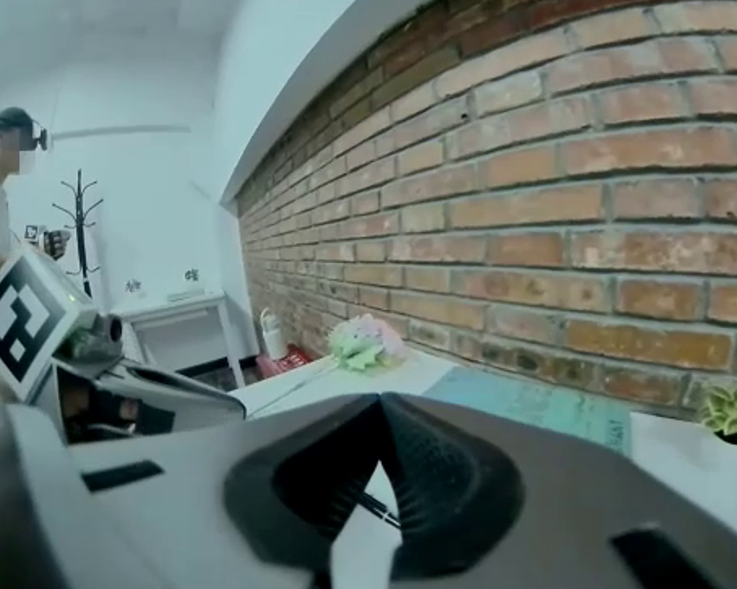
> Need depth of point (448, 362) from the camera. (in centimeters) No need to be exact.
Depth: 45 cm.
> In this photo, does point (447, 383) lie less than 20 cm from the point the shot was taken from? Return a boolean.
false
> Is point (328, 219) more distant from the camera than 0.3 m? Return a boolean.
true
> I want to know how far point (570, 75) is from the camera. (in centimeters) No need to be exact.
About 19 cm from the camera.
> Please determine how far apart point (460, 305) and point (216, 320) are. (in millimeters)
It comes to 1948 mm.
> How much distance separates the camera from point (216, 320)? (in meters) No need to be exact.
Looks like 1.79 m.
